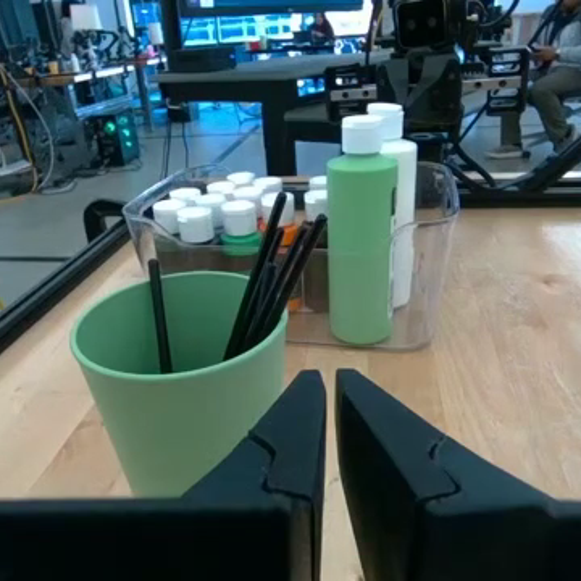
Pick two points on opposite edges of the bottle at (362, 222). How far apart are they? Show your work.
True span ≈ 16.4 cm
Endpoints: (362, 115), (362, 344)
Span in the image = 344 − 115 = 229 px
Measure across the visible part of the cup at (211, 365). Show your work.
True span ≈ 7.4 cm
Endpoints: (102, 412), (285, 335)
Span in the image = √((285 − 102)² + (412 − 335)²) = 199 px
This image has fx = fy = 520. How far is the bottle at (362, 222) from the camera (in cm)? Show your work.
Distance = focal length × true span ÷ span in the image = 520 × 16.4 ÷ 229 = 37.2 cm
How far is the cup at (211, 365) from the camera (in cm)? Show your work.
Distance = focal length × true span ÷ span in the image = 520 × 7.4 ÷ 199 = 19.3 cm
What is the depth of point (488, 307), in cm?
44.6
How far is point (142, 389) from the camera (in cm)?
18.0
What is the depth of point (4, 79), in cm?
356.4
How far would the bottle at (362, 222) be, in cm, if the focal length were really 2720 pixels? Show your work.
Distance = focal length × true span ÷ span in the image = 2720 × 16.4 ÷ 229 = 194.8 cm
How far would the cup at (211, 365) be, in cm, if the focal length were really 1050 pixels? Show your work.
Distance = focal length × true span ÷ span in the image = 1050 × 7.4 ÷ 199 = 39.0 cm
